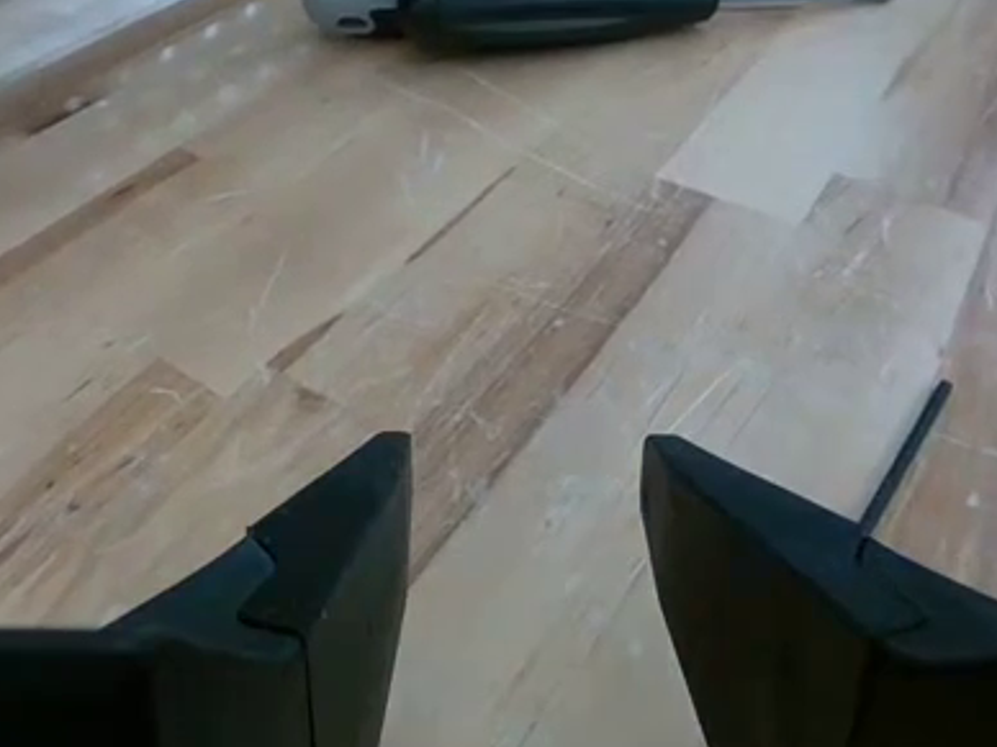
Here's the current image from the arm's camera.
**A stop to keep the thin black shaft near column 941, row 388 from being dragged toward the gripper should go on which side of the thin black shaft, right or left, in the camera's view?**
Left

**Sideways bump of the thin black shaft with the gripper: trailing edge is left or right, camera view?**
Left

